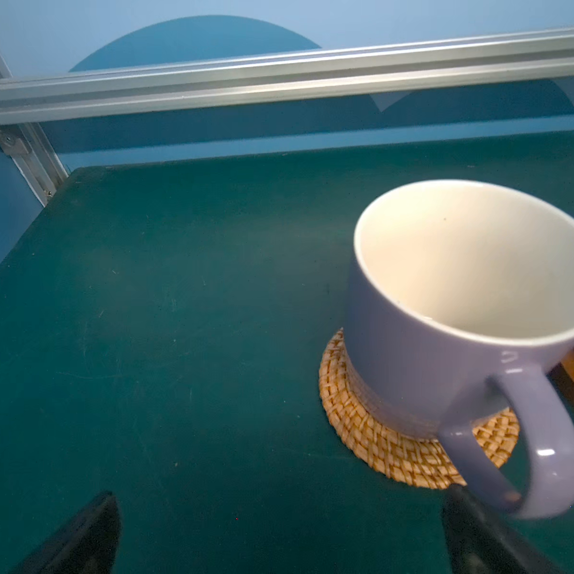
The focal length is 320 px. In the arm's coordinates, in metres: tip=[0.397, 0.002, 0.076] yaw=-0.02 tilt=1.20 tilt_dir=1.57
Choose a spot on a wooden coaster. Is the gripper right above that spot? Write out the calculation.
Wooden coaster: at (413, 461)
Spot straight below the gripper: (284, 542)
Gap right in the picture ≈ 0.062 m
Gap up in the picture ≈ 0.028 m
Picture right, in the arm's axes = (cos(yaw), sin(yaw)) = (cos(-0.02), sin(-0.02)) = (1.000, -0.020)
Picture up, in the arm's axes = (-sin(yaw), cos(yaw)) = (0.020, 1.000)
Move = gap right × picture right + gap up × picture up = 0.062 × (1.000, -0.020) + 0.028 × (0.020, 1.000) = (0.063, 0.027) m
New position = tip + move = (0.397, 0.002) + (0.063, 0.027) = (0.460, 0.029) m
Distance to move = √(0.063² + 0.027²) = 0.069 m
Lined up (within 0.02 m)? 0.069 ≥ 0.02, so no
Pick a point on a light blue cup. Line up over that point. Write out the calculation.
Light blue cup: at (480, 281)
Spot straight below the gripper: (284, 542)
Gap right in the picture ≈ 0.100 m
Gap up in the picture ≈ 0.089 m
Picture right, in the arm's axes = (cos(yaw), sin(yaw)) = (cos(-0.02), sin(-0.02)) = (1.000, -0.020)
Picture up, in the arm's axes = (-sin(yaw), cos(yaw)) = (0.020, 1.000)
Move = gap right × picture right + gap up × picture up = 0.100 × (1.000, -0.020) + 0.089 × (0.020, 1.000) = (0.102, 0.087) m
New position = tip + move = (0.397, 0.002) + (0.102, 0.087) = (0.499, 0.089) m
Distance to move = √(0.102² + 0.087²) = 0.134 m
Lined up before the move (within 0.02 m)? 0.134 ≥ 0.02, so no
